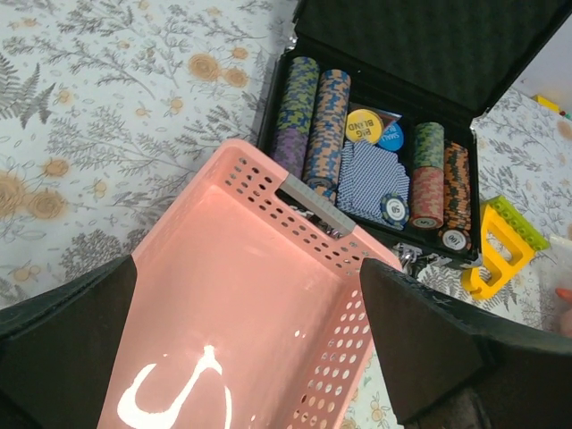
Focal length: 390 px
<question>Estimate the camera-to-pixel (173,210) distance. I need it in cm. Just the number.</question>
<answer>30.0</answer>
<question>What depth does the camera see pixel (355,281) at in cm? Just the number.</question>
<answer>42.2</answer>
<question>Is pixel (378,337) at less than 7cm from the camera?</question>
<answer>no</answer>
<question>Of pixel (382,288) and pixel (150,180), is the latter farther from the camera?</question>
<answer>yes</answer>
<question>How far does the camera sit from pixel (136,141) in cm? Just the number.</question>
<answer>39.6</answer>
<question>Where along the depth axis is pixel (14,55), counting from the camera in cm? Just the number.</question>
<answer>37.3</answer>
